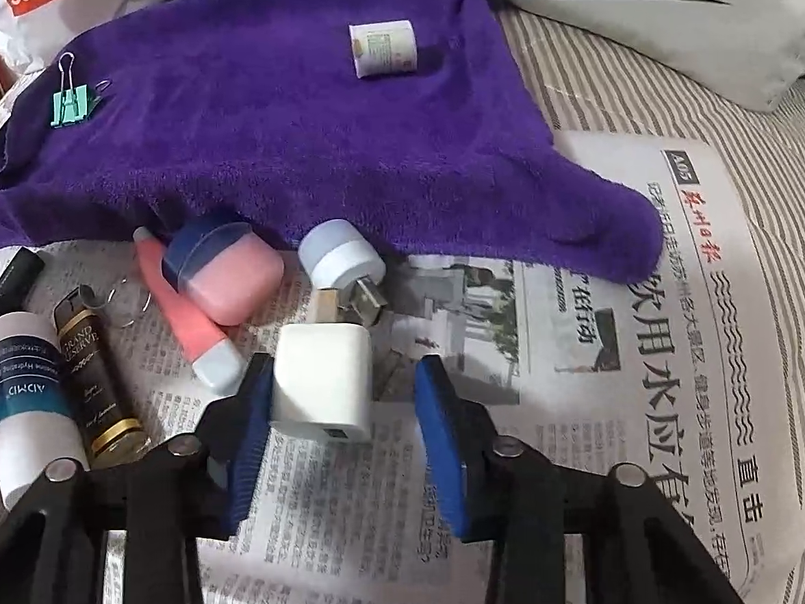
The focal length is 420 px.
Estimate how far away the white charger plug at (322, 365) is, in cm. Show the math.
Physical size ≈ 2.6 cm
Opposite edges: (274, 365), (371, 365)
Size in pixels = 371 - 274 = 97 px
Distance from the camera = focal length × physical size / size in pixels = 420 × 2.6 / 97 = 11.3 cm
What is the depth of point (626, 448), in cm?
9.8
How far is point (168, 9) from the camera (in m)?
0.271
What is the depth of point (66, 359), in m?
0.137
